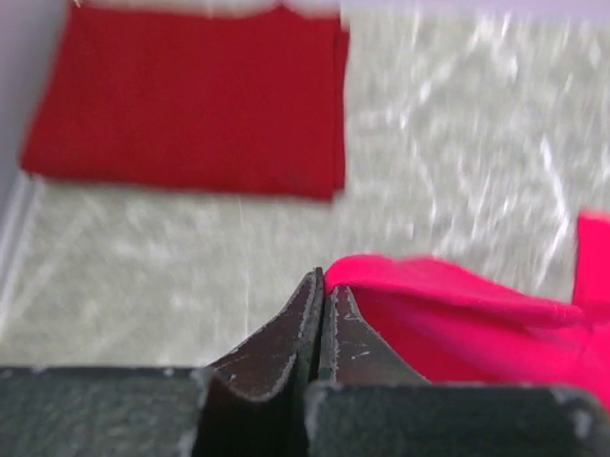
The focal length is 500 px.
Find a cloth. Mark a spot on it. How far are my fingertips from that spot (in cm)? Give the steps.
Where the fingertips would meet: pixel (328, 286), depth ≈ 14.9 cm
Cloth: pixel (162, 99), depth ≈ 44.8 cm
Ahead = object depth - fingertip depth = 44.8 - 14.9 = 29.9 cm
Right of the fingertips ≈ -16.2 cm
Down from the fingertips ≈ -13.3 cm
Straight-line distance = sqrt(ahead^2 + right^2 + down^2) = sqrt(29.9^2 + (-16.2)^2 + (-13.3)^2) = 36.5 cm
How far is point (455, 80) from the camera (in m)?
0.52
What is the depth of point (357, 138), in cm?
48.0
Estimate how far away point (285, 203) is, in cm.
44.6
